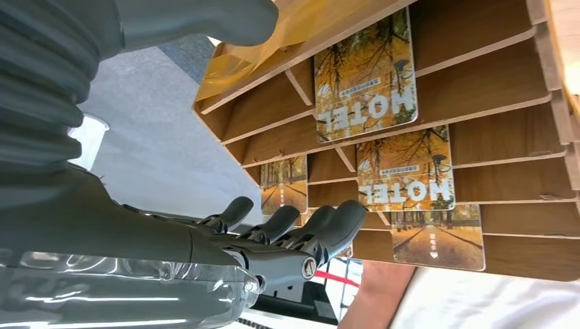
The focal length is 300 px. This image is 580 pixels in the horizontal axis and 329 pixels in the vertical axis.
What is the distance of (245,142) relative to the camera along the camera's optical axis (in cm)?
23.0

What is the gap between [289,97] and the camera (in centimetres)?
17.6

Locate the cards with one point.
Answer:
(365, 76)

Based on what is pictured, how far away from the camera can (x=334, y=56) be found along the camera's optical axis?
0.475 ft

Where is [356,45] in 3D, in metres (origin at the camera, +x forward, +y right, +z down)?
(0.136, 0.031, -0.057)

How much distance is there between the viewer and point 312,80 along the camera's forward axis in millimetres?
155

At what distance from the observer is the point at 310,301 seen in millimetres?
1007

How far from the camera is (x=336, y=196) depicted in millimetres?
203

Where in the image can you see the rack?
(492,76)

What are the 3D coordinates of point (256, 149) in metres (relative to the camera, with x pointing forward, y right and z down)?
(0.220, -0.024, -0.014)

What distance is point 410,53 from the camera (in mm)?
116

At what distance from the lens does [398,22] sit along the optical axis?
12.1cm
